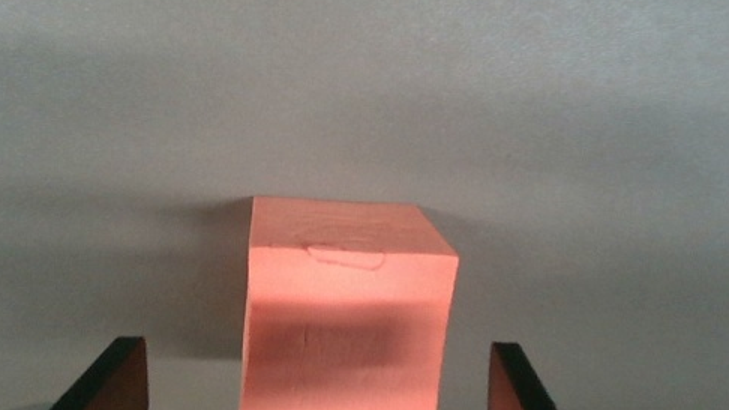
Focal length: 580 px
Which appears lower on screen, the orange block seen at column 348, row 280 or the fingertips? the fingertips
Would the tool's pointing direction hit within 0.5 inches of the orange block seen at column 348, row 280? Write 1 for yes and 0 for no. 0
